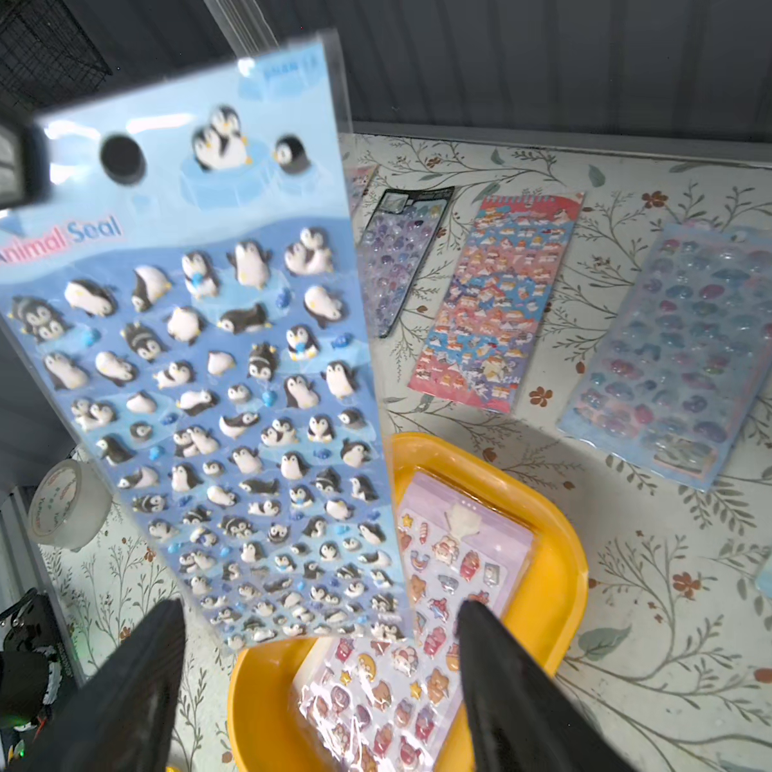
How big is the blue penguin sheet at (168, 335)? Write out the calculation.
Physical size ≈ 16.5 cm
Edge pixels: (129, 93), (216, 629)
Apparent size = √((216 − 129)² + (629 − 93)²) = 543 px
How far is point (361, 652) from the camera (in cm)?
31.4
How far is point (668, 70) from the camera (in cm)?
36.4
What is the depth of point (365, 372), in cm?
11.5
